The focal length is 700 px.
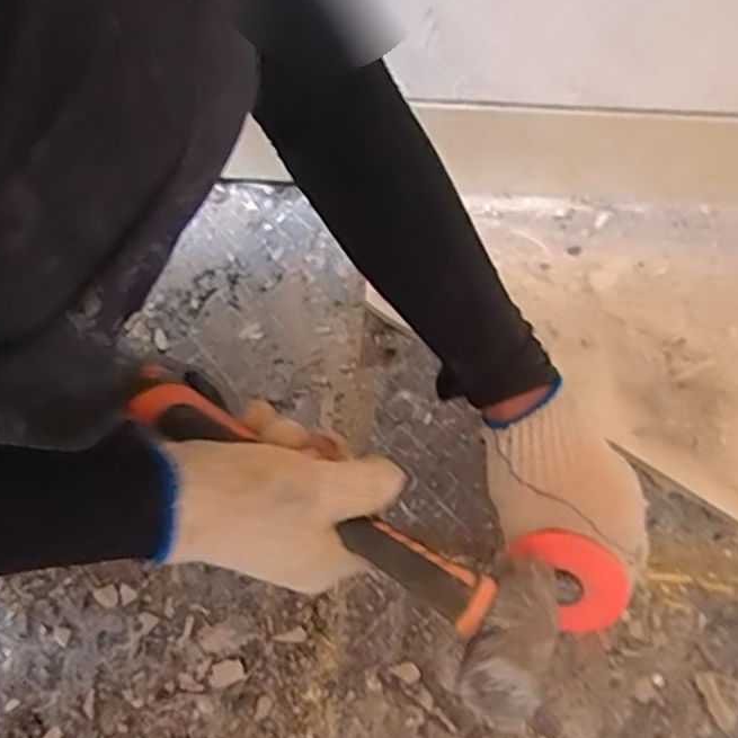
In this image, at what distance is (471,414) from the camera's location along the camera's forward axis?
588 mm

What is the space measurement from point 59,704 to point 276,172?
1.681 ft

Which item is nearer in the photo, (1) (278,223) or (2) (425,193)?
(2) (425,193)

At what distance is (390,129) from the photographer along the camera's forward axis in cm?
43.4

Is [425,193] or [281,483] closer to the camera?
[281,483]

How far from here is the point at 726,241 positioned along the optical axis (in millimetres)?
683

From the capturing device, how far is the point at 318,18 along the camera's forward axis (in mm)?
411

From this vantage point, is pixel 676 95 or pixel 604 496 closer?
pixel 604 496

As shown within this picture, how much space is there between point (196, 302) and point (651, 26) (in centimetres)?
44.8

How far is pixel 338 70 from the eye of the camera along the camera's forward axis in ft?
1.391

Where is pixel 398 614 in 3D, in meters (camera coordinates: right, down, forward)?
(0.021, 0.179, 0.506)

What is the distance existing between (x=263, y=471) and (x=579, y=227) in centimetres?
46.7

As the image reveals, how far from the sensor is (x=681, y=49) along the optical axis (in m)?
0.564

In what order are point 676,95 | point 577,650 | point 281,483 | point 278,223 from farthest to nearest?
point 278,223
point 676,95
point 577,650
point 281,483

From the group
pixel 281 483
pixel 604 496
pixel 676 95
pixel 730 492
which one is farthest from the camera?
pixel 676 95

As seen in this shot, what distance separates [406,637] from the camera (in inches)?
19.56

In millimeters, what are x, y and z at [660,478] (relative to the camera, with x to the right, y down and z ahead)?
(236, 88, 556)

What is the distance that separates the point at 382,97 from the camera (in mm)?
429

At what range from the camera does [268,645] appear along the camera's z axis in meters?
0.496

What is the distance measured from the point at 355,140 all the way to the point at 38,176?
0.752 ft

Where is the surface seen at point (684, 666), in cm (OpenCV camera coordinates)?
(22.3, 21.1, 48.3)

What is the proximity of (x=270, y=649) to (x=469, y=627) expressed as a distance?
184 millimetres

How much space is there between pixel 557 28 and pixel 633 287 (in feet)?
0.780
